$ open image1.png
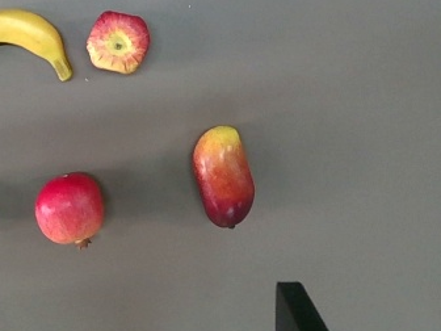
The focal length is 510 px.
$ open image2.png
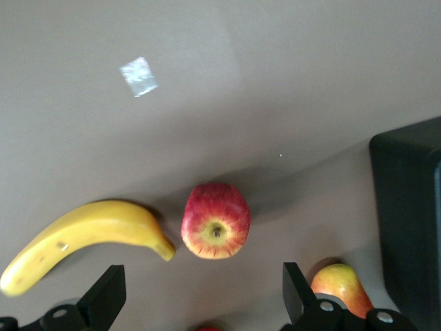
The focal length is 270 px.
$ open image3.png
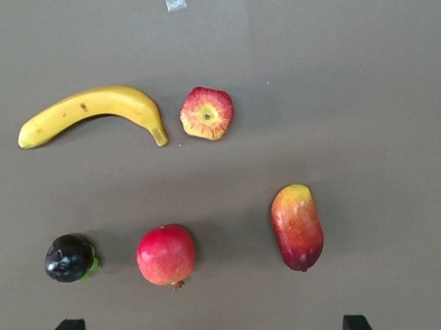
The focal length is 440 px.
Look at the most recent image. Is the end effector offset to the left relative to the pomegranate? no
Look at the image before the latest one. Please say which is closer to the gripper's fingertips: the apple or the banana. the apple
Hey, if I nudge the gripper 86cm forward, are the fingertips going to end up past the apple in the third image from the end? yes
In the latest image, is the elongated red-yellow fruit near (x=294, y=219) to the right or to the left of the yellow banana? right
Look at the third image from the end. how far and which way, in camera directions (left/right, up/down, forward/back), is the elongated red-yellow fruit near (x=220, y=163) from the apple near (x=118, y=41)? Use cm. right: 10.9cm, down: 13.1cm and forward: 4.9cm
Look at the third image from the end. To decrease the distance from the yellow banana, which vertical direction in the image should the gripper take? up
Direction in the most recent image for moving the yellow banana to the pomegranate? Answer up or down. down
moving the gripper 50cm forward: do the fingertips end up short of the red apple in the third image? no
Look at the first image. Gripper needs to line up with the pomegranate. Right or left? left
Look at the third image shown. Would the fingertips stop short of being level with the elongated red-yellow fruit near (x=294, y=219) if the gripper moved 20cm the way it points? yes
